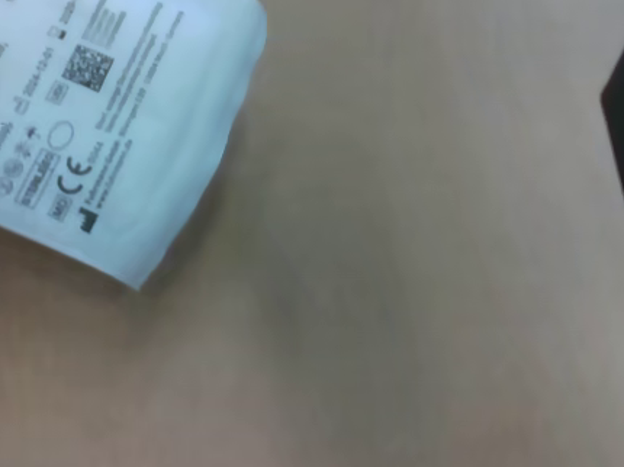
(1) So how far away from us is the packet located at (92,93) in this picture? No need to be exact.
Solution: 18 centimeters.
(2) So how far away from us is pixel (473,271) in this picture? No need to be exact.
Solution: 22 centimeters.
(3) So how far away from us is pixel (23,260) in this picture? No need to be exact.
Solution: 19 centimeters.
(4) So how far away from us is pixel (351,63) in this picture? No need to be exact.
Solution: 23 centimeters.
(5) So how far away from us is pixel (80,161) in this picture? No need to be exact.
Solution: 17 centimeters.
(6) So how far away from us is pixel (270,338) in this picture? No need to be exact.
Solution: 20 centimeters.
